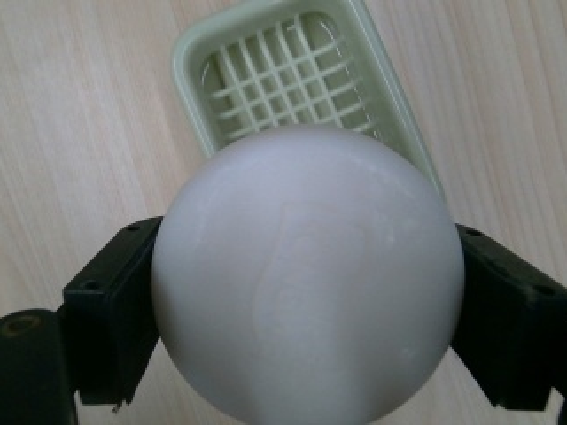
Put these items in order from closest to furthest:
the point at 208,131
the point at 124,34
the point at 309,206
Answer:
the point at 309,206
the point at 208,131
the point at 124,34

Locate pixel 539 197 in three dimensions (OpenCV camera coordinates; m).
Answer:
(0.127, -0.008, 0.200)

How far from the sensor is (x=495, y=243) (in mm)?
85

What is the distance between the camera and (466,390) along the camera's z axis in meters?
0.202

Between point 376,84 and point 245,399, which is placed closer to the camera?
point 245,399

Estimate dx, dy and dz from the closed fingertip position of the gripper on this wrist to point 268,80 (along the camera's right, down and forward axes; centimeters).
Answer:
(-0.8, -6.5, 5.7)

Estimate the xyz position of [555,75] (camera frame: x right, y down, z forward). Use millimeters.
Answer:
(134, -68, 199)

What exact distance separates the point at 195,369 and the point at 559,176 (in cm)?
20.5

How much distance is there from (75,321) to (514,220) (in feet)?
0.669

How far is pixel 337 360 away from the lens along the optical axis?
7.0 cm

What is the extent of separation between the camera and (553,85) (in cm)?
19.9

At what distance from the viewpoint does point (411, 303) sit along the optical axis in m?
0.072

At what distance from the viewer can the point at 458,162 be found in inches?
7.76

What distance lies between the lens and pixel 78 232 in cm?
18.4

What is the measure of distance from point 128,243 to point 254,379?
0.124ft

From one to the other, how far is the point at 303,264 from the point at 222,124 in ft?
0.377

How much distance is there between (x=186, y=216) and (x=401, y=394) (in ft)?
0.174

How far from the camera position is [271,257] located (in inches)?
2.71

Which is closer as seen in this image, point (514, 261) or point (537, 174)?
point (514, 261)

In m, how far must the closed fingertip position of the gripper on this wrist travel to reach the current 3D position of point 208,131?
0.067

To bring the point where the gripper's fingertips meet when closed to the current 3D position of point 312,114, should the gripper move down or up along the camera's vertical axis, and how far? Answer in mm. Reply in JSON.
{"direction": "up", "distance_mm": 51}

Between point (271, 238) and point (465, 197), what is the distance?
0.159 meters

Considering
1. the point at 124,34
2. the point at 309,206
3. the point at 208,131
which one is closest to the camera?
the point at 309,206

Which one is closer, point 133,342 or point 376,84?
point 133,342

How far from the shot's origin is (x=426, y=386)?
7.88 inches

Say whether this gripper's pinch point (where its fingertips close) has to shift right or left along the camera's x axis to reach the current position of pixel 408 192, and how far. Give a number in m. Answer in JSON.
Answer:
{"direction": "right", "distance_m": 0.022}

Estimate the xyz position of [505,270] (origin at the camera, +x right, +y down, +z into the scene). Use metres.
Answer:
(0.041, 0.011, 0.074)
